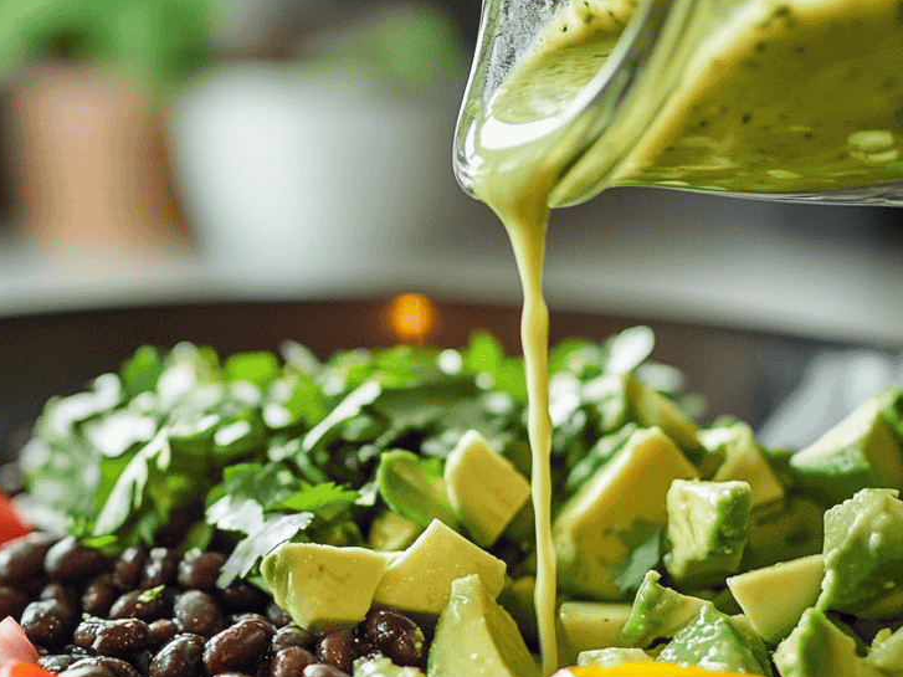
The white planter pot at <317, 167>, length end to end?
Around 135 mm.

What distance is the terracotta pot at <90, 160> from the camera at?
Around 1050 mm.

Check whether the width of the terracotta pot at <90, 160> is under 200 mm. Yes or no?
Yes.

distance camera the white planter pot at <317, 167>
Around 983 mm.

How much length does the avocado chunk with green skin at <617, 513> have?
Around 36 mm.

